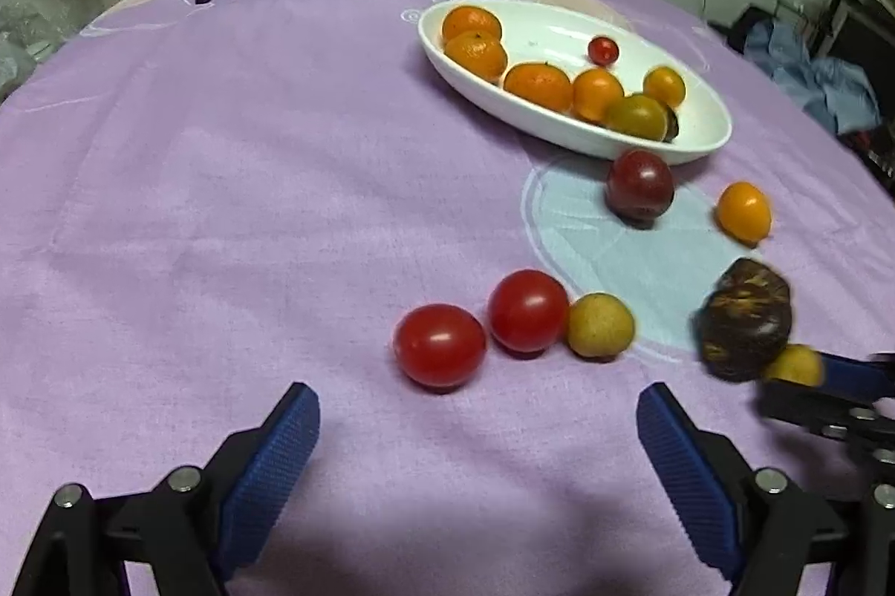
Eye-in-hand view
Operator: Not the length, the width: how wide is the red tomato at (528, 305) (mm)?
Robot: Approx. 29 millimetres
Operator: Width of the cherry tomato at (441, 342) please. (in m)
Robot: Approx. 0.029 metres
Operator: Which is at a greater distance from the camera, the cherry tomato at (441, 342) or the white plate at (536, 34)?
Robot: The white plate
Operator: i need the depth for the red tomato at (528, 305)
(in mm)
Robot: Approx. 158 millimetres
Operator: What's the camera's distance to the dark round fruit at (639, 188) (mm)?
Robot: Approx. 222 millimetres
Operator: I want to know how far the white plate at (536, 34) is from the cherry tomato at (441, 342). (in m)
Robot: Approx. 0.359 metres
